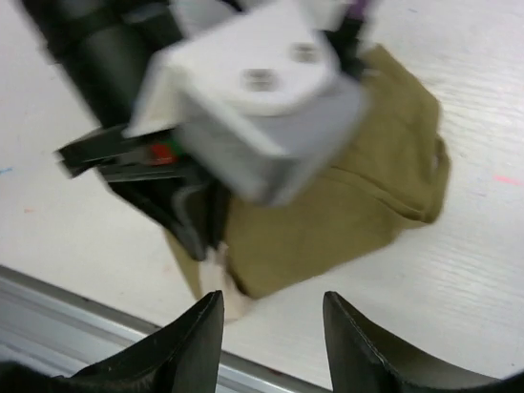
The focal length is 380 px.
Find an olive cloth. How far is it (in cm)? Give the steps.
Position in the image: (384, 186)
Edges: (252, 297), (435, 99)
Apparent size = √((435 − 252)² + (297 − 99)²) = 270 px
Real size ≈ 16.9 cm
Depth = focal length × real size / apparent size = 380 × 16.9 / 270 = 23.8 cm
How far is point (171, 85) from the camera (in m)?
0.103
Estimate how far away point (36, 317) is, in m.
0.325
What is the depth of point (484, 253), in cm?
22.2
